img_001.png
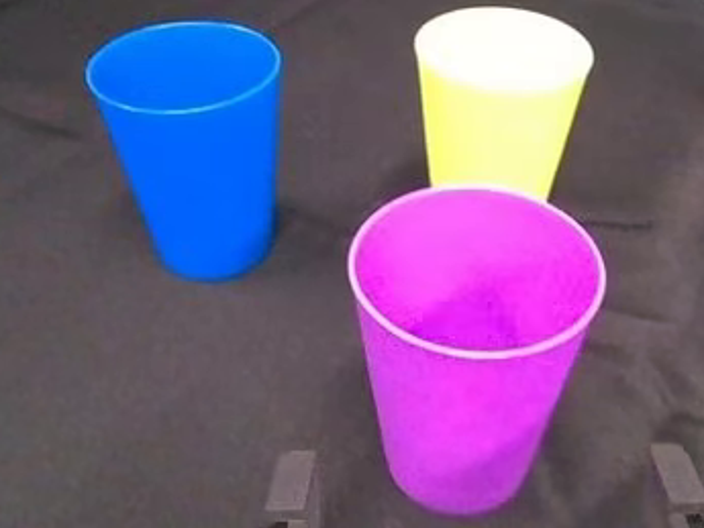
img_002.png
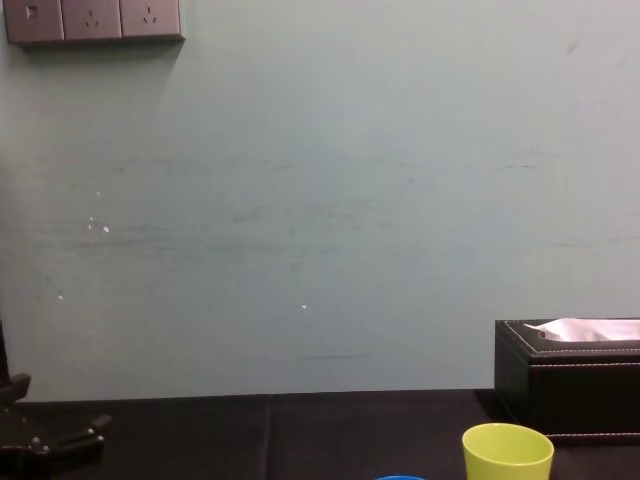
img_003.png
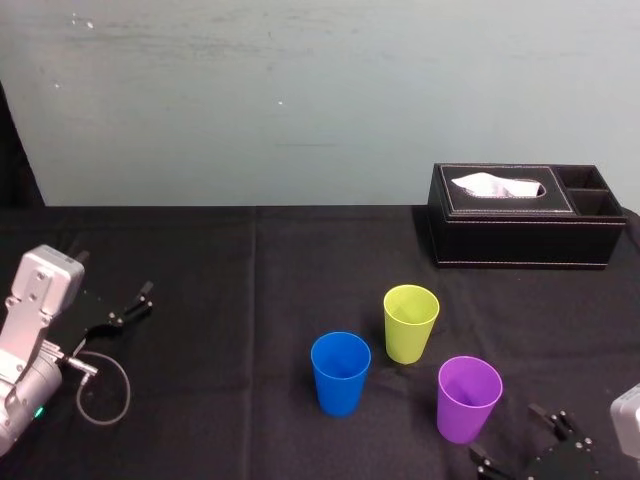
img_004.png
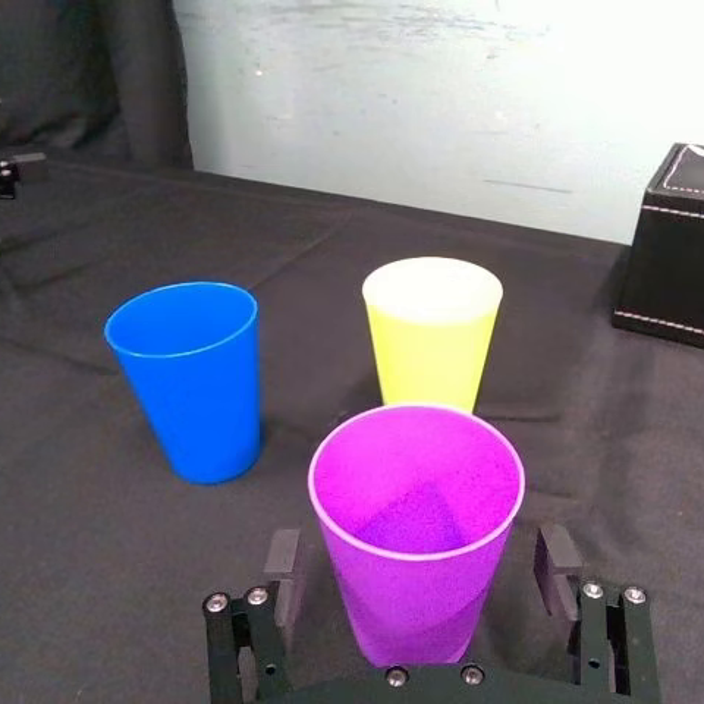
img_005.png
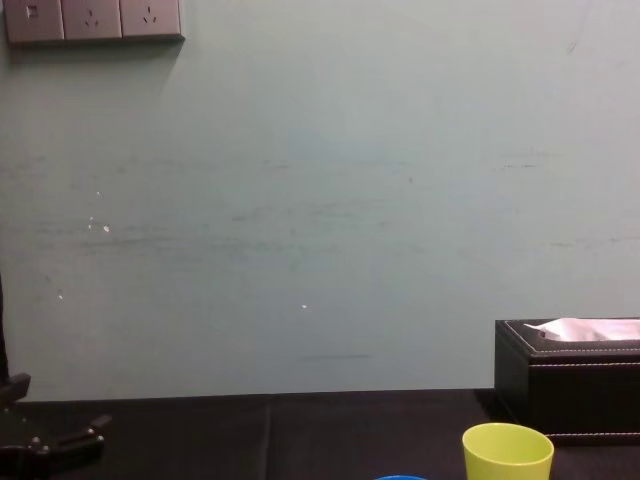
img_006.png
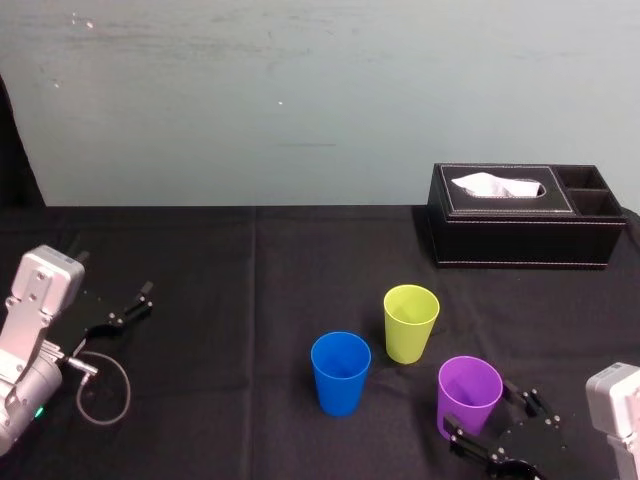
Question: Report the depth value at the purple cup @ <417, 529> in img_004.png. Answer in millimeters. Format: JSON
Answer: {"value_mm": 221}

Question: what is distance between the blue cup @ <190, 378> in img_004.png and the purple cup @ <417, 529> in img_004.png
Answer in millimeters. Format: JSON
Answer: {"value_mm": 108}

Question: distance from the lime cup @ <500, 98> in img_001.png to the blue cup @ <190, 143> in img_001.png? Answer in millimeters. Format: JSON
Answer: {"value_mm": 102}

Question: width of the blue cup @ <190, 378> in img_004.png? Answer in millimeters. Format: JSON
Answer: {"value_mm": 54}

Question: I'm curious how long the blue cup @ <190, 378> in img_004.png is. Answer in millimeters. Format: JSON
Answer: {"value_mm": 94}

